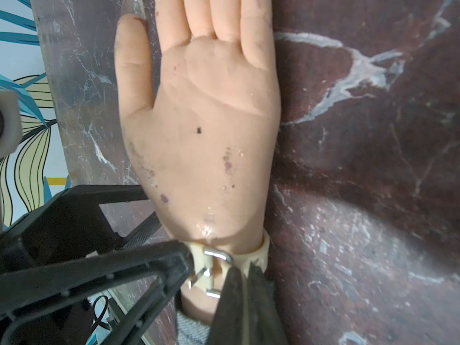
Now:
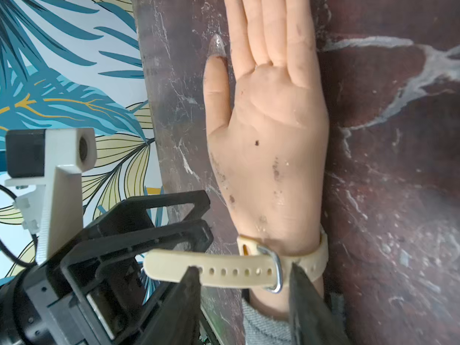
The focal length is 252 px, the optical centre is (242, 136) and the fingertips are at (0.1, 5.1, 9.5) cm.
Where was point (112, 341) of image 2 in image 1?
out of view
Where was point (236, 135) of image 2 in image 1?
[168, 120]
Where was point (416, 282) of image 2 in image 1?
[332, 267]
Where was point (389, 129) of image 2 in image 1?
[316, 127]
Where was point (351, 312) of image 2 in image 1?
[276, 297]
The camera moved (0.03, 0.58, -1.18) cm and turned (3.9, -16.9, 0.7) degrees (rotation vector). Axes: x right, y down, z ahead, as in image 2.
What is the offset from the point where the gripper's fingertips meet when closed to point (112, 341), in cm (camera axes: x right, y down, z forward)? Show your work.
Match in image 1: out of view, so can't triangulate
Depth ≈ 13.7 cm
Right of the camera ≈ -7.1 cm
Down from the camera ≈ 10.5 cm
Offset = (right, down, depth) − fingertips = (-7.1, 10.5, 13.7) − (0.1, 5.1, 9.5) = (-7.2, 5.4, 4.2) cm
Would the fingertips close on that exact spot? no
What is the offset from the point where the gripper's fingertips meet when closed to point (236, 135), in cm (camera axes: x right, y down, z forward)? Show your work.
Match in image 1: (168, 120)
Lens distortion: small
Corrected for the turn = (168, 120) rotated by (-3.9, 16.9, -0.7) degrees = (244, 138)
Disparity in x = 244 − 236 = 8 px, too small to triangulate
Depth ≈ 14.7 cm
Right of the camera = (x − centre x) × depth / focal length = (236 − 242) × 14.7 / 252 = -0.3 cm
Down from the camera = (y − centre y) × depth / focal length = (135 − 136) × 14.7 / 252 = -0.1 cm
Offset = (right, down, depth) − fingertips = (-0.3, -0.1, 14.7) − (0.1, 5.1, 9.5) = (-0.4, -5.2, 5.2) cm
Would the fingertips close on that exact spot? no
